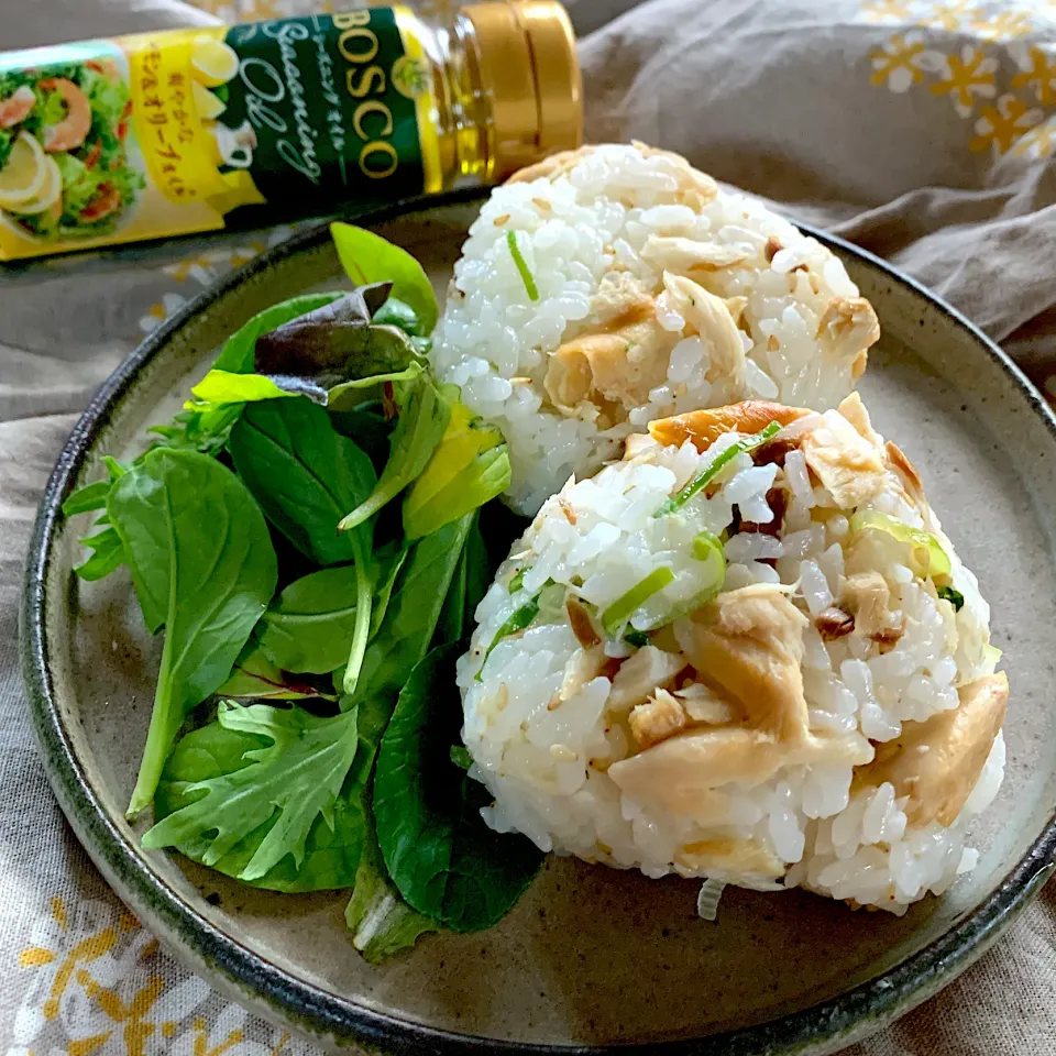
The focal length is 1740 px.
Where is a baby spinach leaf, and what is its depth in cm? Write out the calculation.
Location: (189, 580)
Opposite edges: (146, 804), (193, 451)
Size in the image = sqrt((193 - 146)**2 + (804 - 451)**2) = 356 px
Physical size ~ 6.2 cm
Depth = focal length * physical size / size in the image = 1740 * 6.2 / 356 = 30.3 cm
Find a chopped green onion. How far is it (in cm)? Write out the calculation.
Location: (716, 469)
Opposite edges: (653, 516), (778, 421)
Size in the image = sqrt((778 - 653)**2 + (516 - 421)**2) = 157 px
Physical size ~ 2.4 cm
Depth = focal length * physical size / size in the image = 1740 * 2.4 / 157 = 26.6 cm
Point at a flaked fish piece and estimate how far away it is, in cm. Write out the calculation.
Location: (722, 422)
Opposite edges: (649, 435), (810, 411)
Size in the image = sqrt((810 - 649)**2 + (435 - 411)**2) = 163 px
Physical size ~ 2.6 cm
Depth = focal length * physical size / size in the image = 1740 * 2.6 / 163 = 27.8 cm
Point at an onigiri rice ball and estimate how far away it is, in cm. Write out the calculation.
Location: (740, 667)
Opposite edges: (476, 618), (1004, 711)
Size in the image = sqrt((1004 - 476)**2 + (711 - 618)**2) = 536 px
Physical size ~ 8.2 cm
Depth = focal length * physical size / size in the image = 1740 * 8.2 / 536 = 26.6 cm
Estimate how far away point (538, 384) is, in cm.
30.9
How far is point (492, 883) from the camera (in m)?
0.274
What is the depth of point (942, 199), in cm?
40.0
